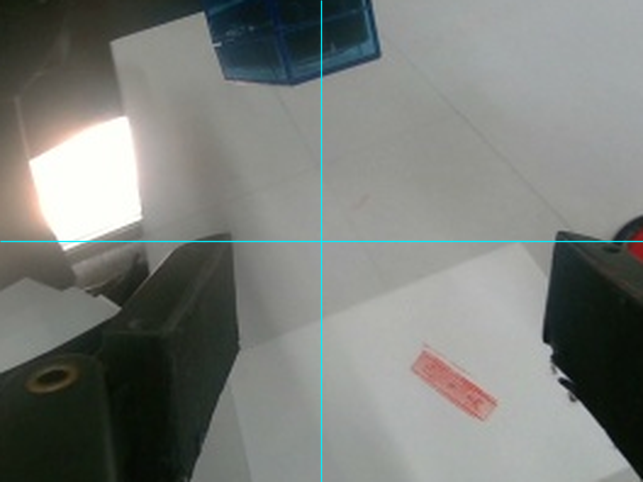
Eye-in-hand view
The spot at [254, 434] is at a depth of two hundred fourteen millimetres.
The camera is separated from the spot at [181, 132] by three hundred sixty-two millimetres.
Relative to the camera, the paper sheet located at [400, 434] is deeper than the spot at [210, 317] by one hundred fourteen millimetres.
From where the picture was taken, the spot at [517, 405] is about one hundred ninety-nine millimetres away.
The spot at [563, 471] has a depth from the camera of one hundred eighty-one millimetres.
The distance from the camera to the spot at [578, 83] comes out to three hundred fifteen millimetres.
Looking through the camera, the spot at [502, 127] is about three hundred two millimetres away.
